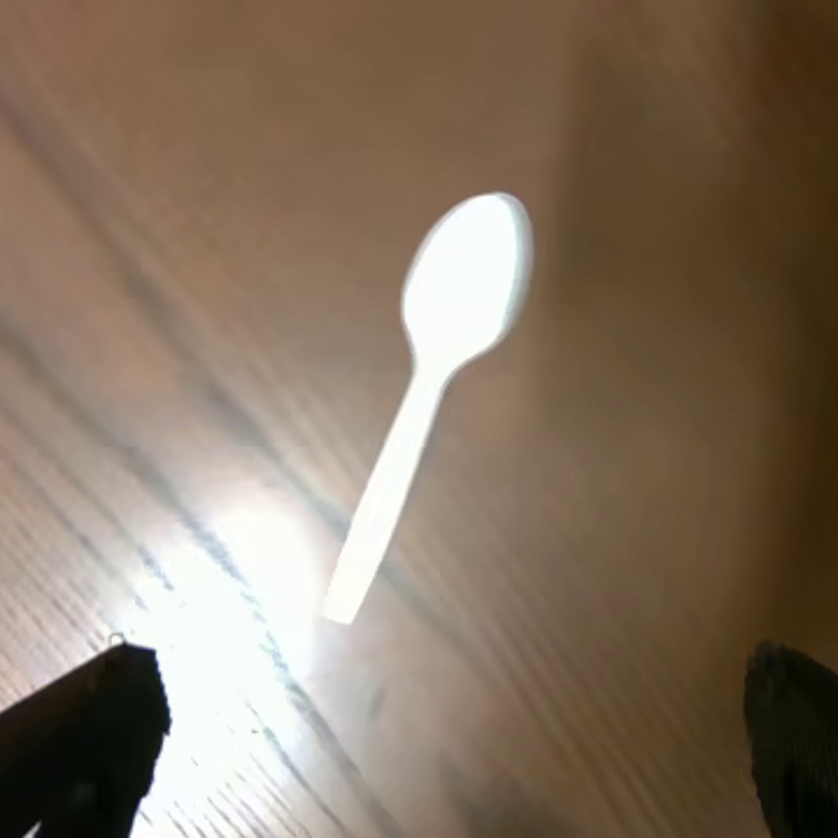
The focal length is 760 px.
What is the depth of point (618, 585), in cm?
29.0
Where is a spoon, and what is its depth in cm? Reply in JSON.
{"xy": [469, 271], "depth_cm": 27.8}
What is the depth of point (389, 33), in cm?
27.0
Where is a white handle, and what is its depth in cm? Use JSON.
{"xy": [375, 522], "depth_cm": 28.7}
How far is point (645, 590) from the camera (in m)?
0.290
